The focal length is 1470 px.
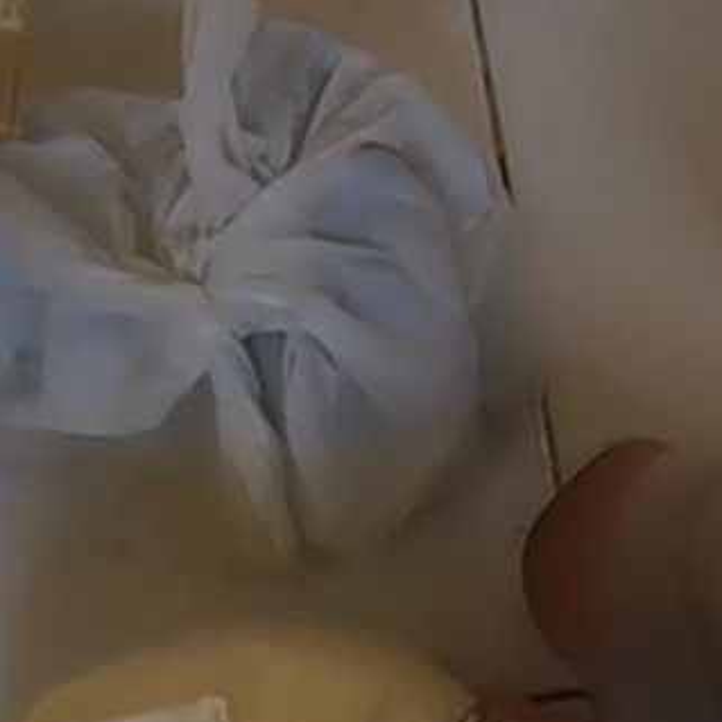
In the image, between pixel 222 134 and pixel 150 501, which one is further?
pixel 150 501

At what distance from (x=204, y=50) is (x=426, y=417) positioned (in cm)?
15.9

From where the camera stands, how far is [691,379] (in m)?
0.666

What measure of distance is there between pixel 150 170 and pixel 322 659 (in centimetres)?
20.5

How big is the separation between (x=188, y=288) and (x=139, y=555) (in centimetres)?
14.1

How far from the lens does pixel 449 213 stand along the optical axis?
1.849 feet

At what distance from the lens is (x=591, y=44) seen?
69.6 cm

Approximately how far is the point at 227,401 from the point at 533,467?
14.3 centimetres

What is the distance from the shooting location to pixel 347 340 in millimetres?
541

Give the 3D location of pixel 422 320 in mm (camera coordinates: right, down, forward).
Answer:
(22, -15, 547)

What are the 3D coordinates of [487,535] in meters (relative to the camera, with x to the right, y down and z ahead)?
(0.053, 0.074, 0.628)

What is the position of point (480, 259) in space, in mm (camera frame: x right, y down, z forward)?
(47, -40, 585)

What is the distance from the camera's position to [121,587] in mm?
619

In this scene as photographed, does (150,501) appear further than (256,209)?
Yes

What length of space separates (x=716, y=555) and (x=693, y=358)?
17.7 centimetres

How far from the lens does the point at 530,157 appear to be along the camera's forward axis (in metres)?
0.685

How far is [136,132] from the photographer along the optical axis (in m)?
0.595

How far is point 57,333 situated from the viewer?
0.603 m

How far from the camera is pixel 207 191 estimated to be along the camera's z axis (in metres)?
0.538

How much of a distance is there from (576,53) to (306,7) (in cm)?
12.8

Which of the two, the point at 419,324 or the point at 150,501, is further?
the point at 150,501
